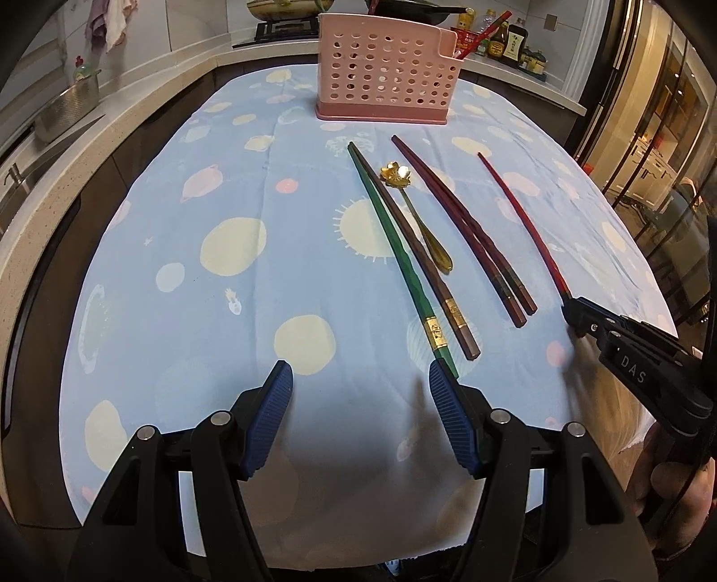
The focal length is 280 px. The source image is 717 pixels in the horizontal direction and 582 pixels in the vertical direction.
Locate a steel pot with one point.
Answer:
(67, 107)

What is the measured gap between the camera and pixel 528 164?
0.30m

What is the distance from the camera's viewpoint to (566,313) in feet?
0.55

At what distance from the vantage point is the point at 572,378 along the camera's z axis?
142 millimetres

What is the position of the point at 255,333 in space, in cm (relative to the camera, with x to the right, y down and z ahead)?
(-5.9, 2.4, 14.6)

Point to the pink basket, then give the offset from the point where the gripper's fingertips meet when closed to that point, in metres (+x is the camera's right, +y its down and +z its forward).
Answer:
(385, 67), offset (0.031, -0.298, 0.115)

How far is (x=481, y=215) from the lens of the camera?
21.9cm

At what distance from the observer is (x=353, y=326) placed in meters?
0.15

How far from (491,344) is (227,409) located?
0.511 ft

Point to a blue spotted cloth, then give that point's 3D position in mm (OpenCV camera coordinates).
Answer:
(223, 241), at (-97, -35, 179)

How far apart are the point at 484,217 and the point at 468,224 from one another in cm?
2.4

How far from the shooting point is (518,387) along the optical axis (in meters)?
0.14

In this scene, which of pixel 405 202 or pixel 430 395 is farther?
pixel 405 202

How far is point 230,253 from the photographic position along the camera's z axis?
17.4 centimetres

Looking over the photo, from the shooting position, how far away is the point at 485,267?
18.4 cm

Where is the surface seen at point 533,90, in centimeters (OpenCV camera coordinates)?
(59.4, -68.5, 61.1)

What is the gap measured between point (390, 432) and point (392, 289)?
0.09 metres

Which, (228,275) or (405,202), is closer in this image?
(228,275)

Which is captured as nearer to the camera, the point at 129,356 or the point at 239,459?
the point at 239,459

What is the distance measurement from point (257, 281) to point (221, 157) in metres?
0.17
